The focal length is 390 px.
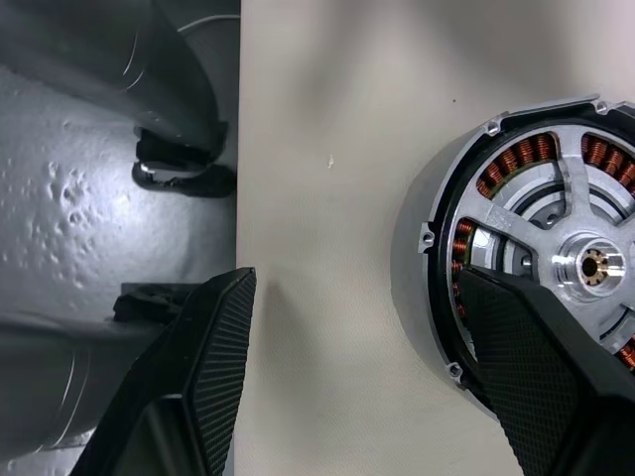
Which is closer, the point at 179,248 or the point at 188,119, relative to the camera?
the point at 188,119

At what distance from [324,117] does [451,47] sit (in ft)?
0.159

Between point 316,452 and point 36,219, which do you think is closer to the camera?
point 316,452

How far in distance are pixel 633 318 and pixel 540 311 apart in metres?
0.060

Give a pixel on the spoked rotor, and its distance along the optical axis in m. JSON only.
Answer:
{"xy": [595, 266], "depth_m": 0.099}

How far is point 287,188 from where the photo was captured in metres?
0.116

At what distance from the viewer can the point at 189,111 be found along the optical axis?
0.390 meters

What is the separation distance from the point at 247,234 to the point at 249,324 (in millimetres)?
27

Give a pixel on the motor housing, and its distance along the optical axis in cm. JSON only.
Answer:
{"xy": [511, 160], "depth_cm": 10.3}

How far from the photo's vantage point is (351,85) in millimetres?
120

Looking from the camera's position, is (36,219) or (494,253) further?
(36,219)

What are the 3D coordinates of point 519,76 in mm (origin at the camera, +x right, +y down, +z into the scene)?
(68, -53, 128)

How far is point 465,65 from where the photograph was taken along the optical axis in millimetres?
125

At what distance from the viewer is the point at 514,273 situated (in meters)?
0.103

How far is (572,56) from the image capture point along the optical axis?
0.428ft

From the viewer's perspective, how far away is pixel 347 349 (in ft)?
0.383

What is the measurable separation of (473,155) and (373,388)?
0.240 ft

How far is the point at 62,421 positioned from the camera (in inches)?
10.67

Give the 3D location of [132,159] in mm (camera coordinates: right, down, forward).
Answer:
(-332, -148, 722)
